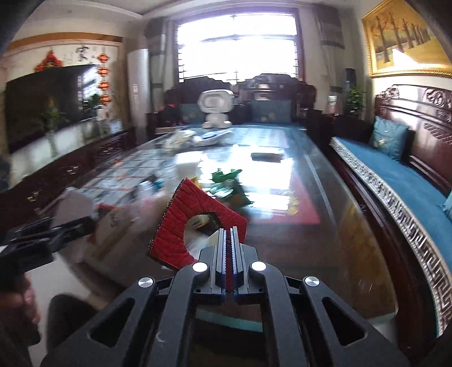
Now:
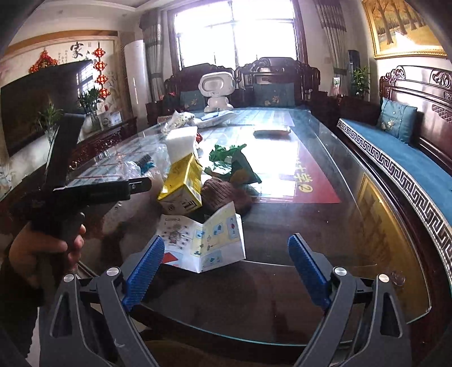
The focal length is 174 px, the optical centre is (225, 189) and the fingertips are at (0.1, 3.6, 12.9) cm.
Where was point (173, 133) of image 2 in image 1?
[180, 158]
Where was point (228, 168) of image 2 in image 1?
[225, 192]
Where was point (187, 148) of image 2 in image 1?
[192, 172]
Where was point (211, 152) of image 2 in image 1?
[211, 175]
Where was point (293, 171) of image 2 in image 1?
[283, 194]
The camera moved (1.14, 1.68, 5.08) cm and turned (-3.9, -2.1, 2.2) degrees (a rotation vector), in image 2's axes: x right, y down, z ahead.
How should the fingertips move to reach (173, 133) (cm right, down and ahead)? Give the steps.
In image 1: (180, 158)
Lens distortion: too large to triangulate
Estimated depth ≈ 30.6 cm
Right of the camera ≈ -9.8 cm
Down from the camera ≈ -10.5 cm
Offset = (right, down, depth) - fingertips = (-9.8, -10.5, 30.6) - (0.1, 3.6, 12.9) = (-9.9, -14.1, 17.7) cm
Would the fingertips close on that exact spot? no
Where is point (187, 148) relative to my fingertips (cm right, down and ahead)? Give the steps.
In image 1: (192, 172)
Lens distortion: too large to triangulate
Estimated depth ≈ 29.4 cm
Right of the camera ≈ -6.6 cm
Down from the camera ≈ -7.3 cm
Offset = (right, down, depth) - fingertips = (-6.6, -7.3, 29.4) - (0.1, 3.6, 12.9) = (-6.7, -10.9, 16.5) cm
Would the fingertips close on that exact spot? no
